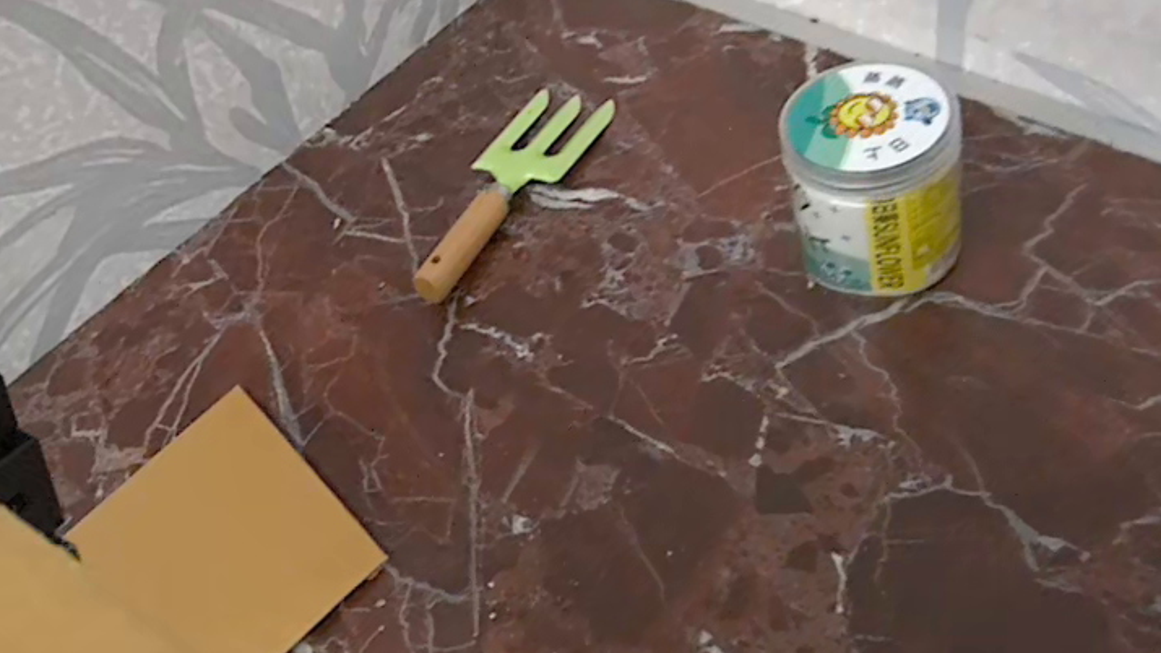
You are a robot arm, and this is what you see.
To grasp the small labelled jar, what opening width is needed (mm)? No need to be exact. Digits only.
77
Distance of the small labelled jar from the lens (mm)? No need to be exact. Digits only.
536
